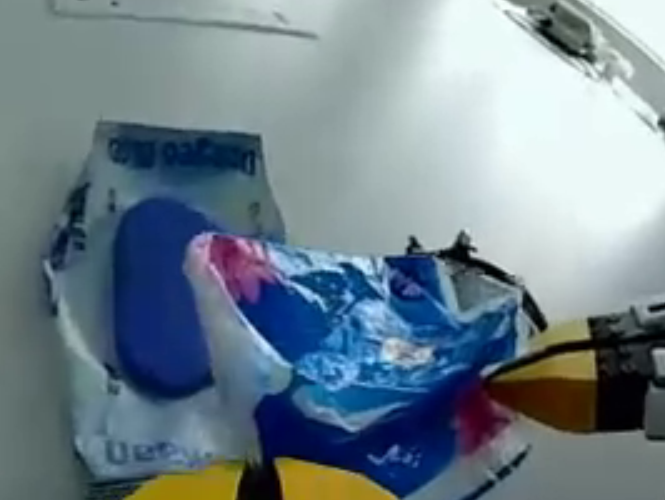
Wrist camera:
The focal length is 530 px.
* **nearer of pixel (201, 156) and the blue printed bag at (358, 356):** the blue printed bag at (358, 356)
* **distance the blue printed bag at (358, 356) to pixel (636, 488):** 284 millimetres
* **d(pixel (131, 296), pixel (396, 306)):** 119 millimetres
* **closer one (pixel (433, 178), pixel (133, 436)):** pixel (133, 436)
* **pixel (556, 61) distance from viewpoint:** 1176 millimetres
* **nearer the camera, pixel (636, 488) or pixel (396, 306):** pixel (396, 306)
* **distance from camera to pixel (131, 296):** 222 millimetres
